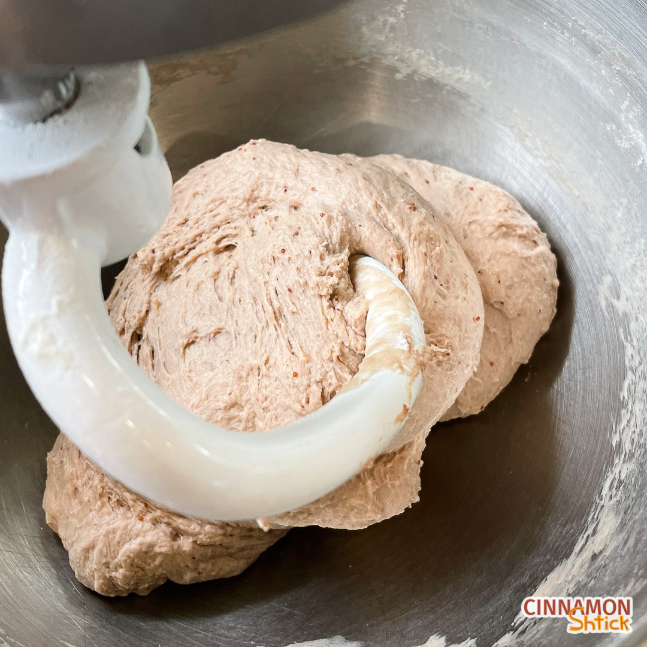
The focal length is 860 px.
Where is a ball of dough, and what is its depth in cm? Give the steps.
Location: (271, 338)
Edge pixels: (96, 587), (387, 172)
Apparent size = √((387 − 96)² + (587 − 172)²) = 507 px
Actual size ≈ 17.5 cm
Distance from the camera = focal length × actual size ÷ apparent size = 860 × 17.5 ÷ 507 = 29.7 cm
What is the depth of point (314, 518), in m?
0.282
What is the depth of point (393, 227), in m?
0.300
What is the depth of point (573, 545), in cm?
28.8
